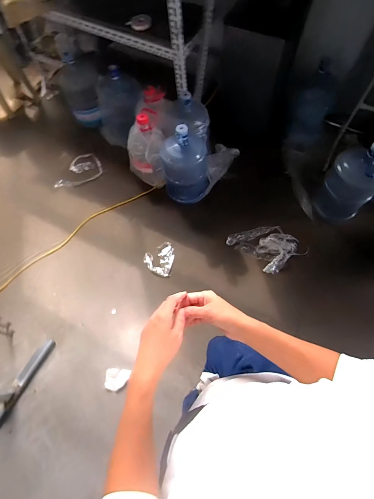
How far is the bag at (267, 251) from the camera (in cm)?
155.9
